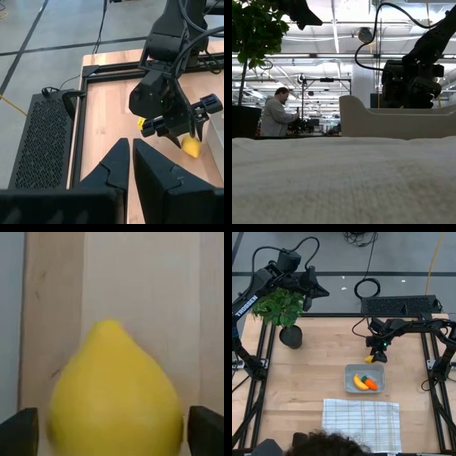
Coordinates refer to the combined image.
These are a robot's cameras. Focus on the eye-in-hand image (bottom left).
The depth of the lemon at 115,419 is 96 millimeters.
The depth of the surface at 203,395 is 125 millimeters.
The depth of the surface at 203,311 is 130 millimeters.
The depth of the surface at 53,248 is 152 millimeters.
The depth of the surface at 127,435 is 95 millimeters.
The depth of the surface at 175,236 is 137 millimeters.
